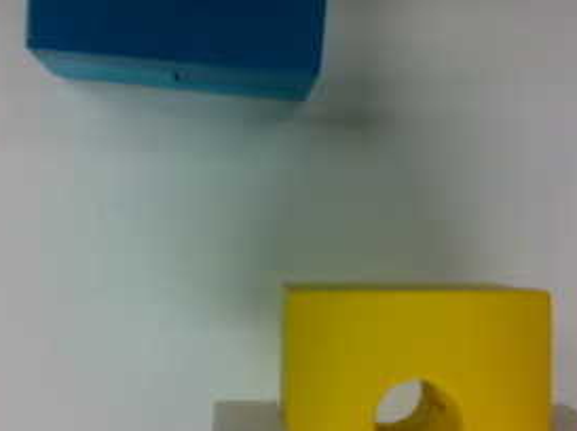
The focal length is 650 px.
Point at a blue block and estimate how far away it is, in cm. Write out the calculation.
Location: (176, 43)
Opposite edges: (32, 50), (320, 50)
Size in the image = 320 - 32 = 288 px
Actual size ≈ 6.5 cm
Depth = focal length * actual size / size in the image = 650 * 6.5 / 288 = 14.7 cm
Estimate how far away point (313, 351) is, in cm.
11.3
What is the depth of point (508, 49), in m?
0.181
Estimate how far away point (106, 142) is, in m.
0.177
